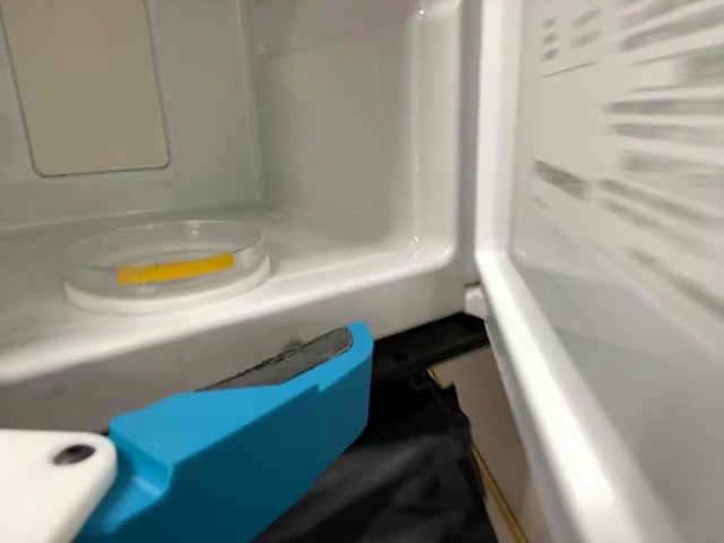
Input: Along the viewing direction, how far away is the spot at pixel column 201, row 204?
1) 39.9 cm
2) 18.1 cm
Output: 1
